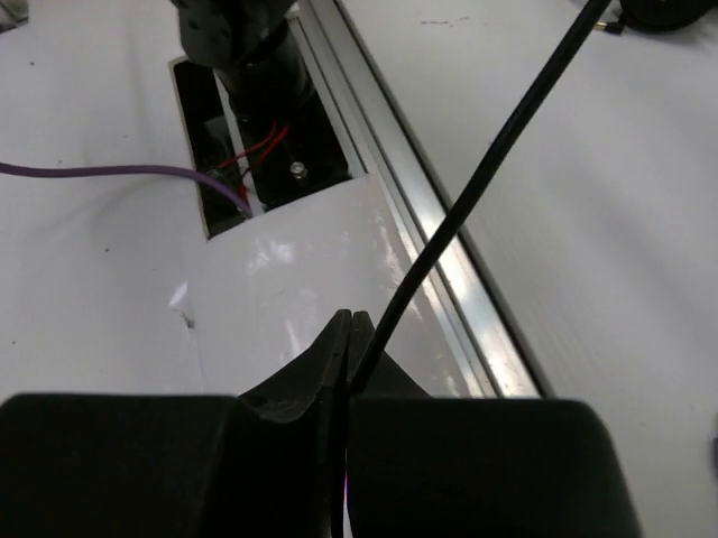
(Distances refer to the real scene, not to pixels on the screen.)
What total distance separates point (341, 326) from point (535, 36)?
1.114ft

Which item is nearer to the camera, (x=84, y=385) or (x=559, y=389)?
(x=559, y=389)

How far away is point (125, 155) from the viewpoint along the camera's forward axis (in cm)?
36.6

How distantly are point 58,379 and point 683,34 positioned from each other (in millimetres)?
516

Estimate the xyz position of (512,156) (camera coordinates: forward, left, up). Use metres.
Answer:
(0.309, -0.101, 0.077)

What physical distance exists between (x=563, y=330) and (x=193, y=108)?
338 mm

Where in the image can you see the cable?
[481, 179]

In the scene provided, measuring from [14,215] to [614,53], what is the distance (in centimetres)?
49.8

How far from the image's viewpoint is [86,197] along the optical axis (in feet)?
1.16

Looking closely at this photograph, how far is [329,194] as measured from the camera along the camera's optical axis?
1.019ft

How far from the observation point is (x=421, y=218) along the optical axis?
30.1 cm

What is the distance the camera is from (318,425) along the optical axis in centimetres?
4.1

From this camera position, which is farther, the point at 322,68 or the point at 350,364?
the point at 322,68

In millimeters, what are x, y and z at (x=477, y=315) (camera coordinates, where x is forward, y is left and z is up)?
(265, -65, -30)

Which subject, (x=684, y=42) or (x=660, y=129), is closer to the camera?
(x=660, y=129)

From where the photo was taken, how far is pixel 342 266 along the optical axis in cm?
28.6

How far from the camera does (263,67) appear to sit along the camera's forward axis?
0.30m

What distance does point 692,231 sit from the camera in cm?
26.7
